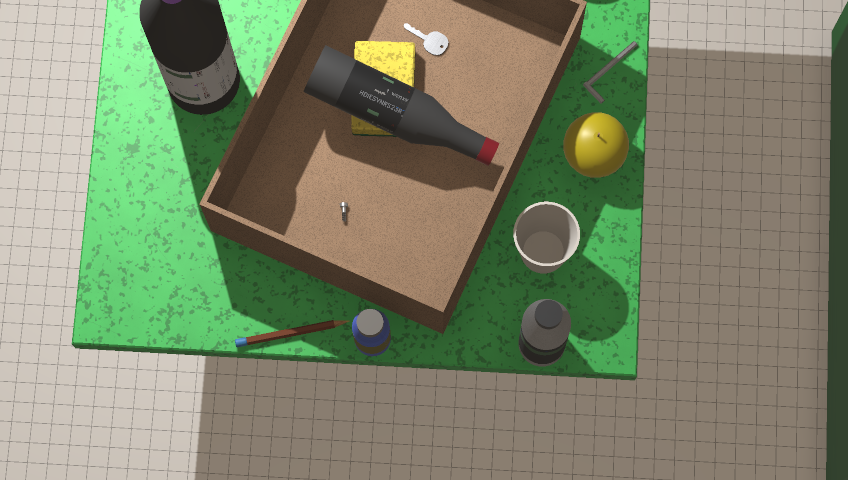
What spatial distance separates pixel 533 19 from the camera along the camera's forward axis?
249.5 centimetres

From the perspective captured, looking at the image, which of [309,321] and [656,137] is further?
[656,137]

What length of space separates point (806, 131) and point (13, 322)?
128.6 centimetres

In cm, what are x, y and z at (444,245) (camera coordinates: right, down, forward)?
(2.4, 0.6, 243.6)

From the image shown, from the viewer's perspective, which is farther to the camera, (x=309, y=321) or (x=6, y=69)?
(x=6, y=69)

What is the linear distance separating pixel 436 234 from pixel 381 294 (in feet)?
0.41

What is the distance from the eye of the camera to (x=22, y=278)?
3.26 m

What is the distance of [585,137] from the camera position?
2398 mm

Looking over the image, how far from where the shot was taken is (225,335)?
2.42 meters

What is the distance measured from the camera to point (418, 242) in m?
2.44

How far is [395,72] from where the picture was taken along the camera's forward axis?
2460mm

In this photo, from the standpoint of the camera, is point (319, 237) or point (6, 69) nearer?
point (319, 237)

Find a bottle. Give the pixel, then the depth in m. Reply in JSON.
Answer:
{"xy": [392, 106], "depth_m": 2.384}

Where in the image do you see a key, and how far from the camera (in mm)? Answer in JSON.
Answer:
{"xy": [431, 40], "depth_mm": 2496}

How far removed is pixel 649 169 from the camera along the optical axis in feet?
10.80

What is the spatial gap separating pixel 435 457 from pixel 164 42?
3.672ft

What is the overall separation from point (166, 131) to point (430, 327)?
396 mm

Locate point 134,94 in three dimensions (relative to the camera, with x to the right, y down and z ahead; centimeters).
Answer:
(-34.7, -17.4, 248.8)

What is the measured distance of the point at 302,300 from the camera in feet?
7.95
